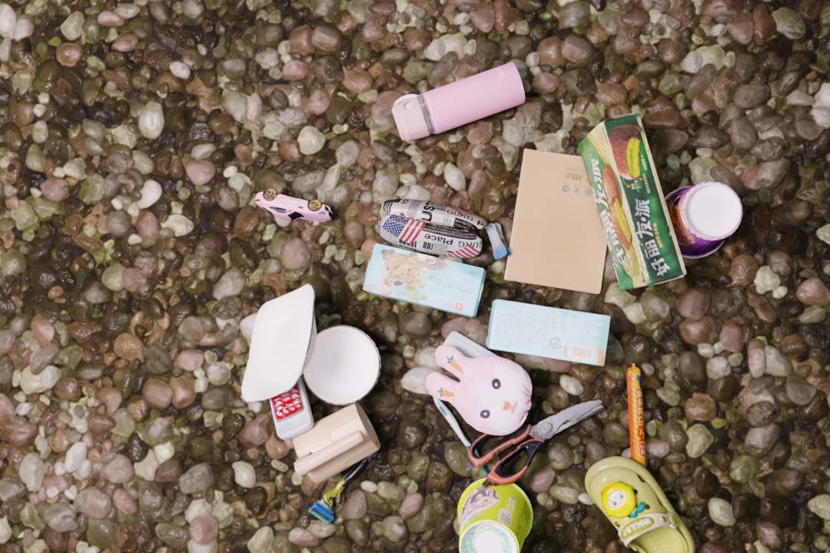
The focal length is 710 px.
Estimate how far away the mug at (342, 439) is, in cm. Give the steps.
Endpoints: (294, 468), (371, 423)
Real span ≈ 12.9 cm
Apparent span = √((371 − 294)² + (468 − 423)²) = 89 px
Distance = focal length × real span ÷ apparent span = 710 × 12.9 ÷ 89 = 102.9 cm
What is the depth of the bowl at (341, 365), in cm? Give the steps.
Endpoints: (341, 325), (341, 406)
Real span ≈ 12.1 cm
Apparent span = 406 − 325 = 81 px
Distance = focal length × real span ÷ apparent span = 710 × 12.1 ÷ 81 = 106.1 cm
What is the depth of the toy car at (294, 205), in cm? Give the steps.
Endpoints: (254, 198), (332, 218)
Real span ≈ 12.4 cm
Apparent span = √((332 − 254)² + (218 − 198)²) = 81 px
Distance = focal length × real span ÷ apparent span = 710 × 12.4 ÷ 81 = 108.7 cm
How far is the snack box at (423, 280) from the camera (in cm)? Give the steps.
Endpoints: (367, 265), (482, 292)
Real span ≈ 17.9 cm
Apparent span = √((482 − 367)² + (292 − 265)²) = 118 px
Distance = focal length × real span ÷ apparent span = 710 × 17.9 ÷ 118 = 107.7 cm
